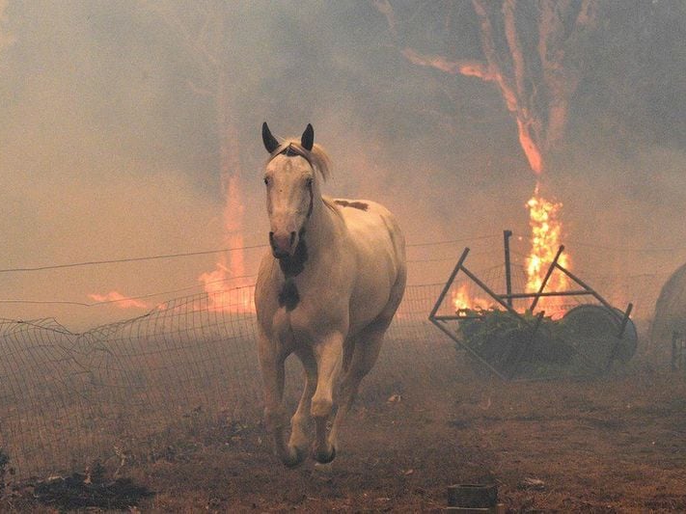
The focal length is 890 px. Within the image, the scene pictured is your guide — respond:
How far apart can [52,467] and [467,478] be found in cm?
464

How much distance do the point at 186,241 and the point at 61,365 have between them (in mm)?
16426

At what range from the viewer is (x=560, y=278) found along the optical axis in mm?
31410

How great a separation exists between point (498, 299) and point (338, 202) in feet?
18.6

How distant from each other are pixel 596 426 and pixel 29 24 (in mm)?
31284

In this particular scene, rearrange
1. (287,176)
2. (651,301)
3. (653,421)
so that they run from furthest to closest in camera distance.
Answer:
(651,301) > (653,421) > (287,176)

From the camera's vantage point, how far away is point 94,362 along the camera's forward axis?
19.5 meters

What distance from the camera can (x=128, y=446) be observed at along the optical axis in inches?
426

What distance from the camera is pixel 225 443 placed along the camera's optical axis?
11045 mm

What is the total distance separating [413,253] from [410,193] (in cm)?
277

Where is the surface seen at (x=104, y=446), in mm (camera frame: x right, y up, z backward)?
(-2941, -2334, -10941)

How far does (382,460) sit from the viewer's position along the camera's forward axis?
10077 mm

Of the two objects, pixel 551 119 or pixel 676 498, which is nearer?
pixel 676 498

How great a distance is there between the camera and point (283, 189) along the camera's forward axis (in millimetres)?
7916

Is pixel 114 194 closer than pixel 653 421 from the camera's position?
No

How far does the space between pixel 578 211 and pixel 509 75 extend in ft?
22.1

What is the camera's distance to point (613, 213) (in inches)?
1560

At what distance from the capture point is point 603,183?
39.6 meters

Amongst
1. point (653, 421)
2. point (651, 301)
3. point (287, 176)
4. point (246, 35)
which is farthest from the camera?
point (246, 35)

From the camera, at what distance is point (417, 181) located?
135 feet

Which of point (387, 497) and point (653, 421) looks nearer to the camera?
point (387, 497)

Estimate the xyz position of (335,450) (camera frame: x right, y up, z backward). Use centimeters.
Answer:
(-8, -201, -922)

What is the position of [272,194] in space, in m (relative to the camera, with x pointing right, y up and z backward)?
(-0.63, 0.56, -7.93)
